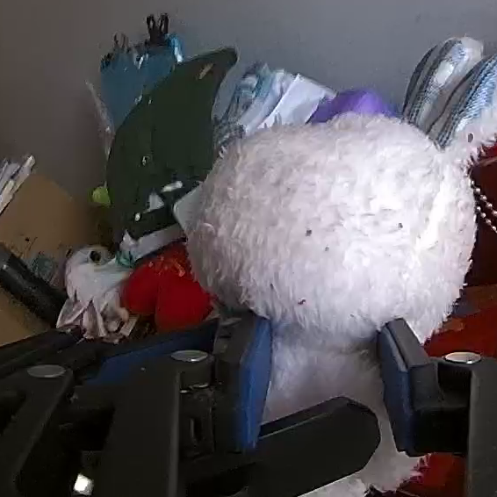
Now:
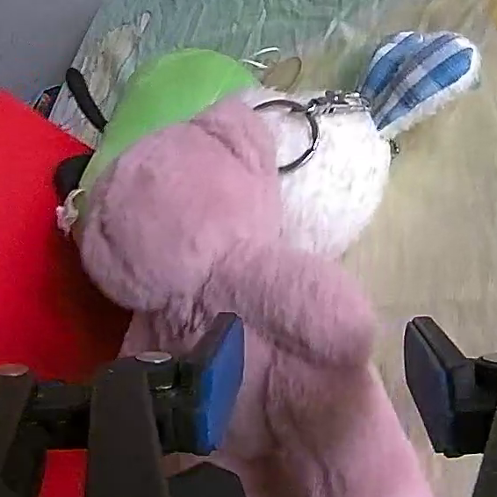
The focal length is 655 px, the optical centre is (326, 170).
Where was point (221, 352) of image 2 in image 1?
on the gripper
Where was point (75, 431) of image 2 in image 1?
on the gripper
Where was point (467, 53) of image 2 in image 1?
out of view
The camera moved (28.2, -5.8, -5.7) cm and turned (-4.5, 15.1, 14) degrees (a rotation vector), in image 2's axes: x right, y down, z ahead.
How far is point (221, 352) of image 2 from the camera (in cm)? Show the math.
Same point in image 1: it moves with the camera, so can't triangulate
Estimated depth ~ 10.7 cm
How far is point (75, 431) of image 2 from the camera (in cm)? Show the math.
Same point in image 1: it moves with the camera, so can't triangulate
Estimated depth ~ 8.0 cm
